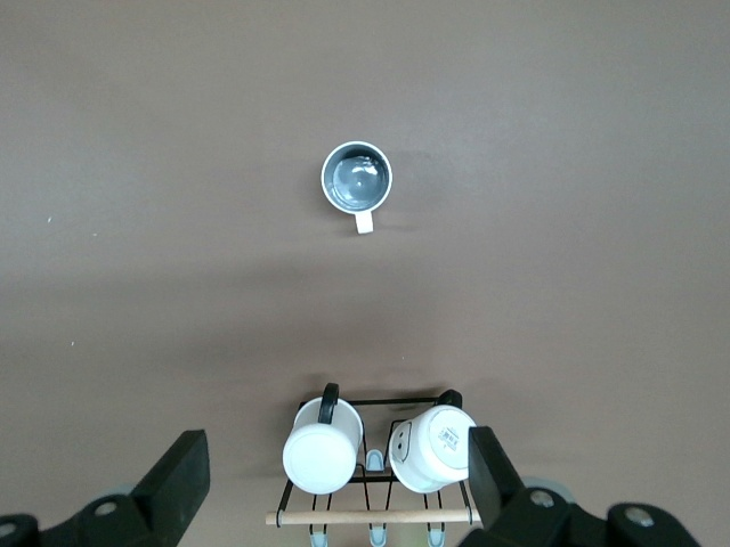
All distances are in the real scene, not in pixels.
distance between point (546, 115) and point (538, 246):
17.6 centimeters
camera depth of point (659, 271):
62.0 centimeters
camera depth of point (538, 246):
61.9 centimeters
